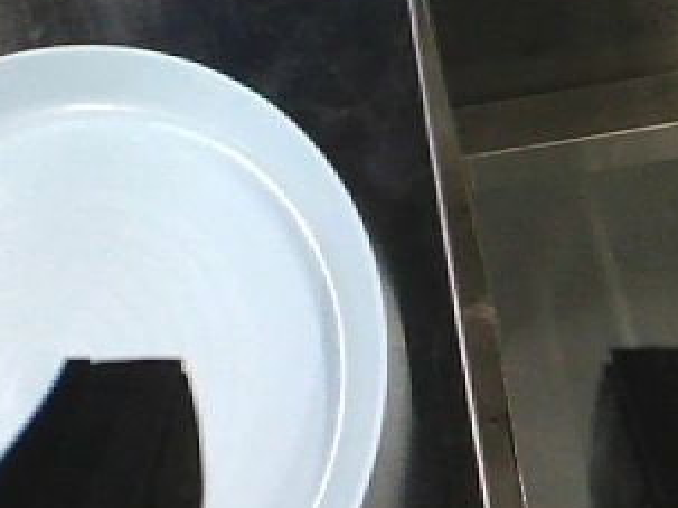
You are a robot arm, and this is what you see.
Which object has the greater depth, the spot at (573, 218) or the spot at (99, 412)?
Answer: spot at (573, 218)
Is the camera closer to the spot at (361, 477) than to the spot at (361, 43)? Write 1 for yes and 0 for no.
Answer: 1
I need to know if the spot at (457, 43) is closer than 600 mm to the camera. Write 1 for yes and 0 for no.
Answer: 0
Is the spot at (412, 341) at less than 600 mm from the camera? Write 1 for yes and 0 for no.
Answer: 1
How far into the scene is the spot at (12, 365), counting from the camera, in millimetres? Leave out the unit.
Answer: 303
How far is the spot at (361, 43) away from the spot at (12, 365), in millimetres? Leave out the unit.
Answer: 130
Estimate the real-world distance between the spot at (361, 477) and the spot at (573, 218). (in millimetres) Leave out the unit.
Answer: 938
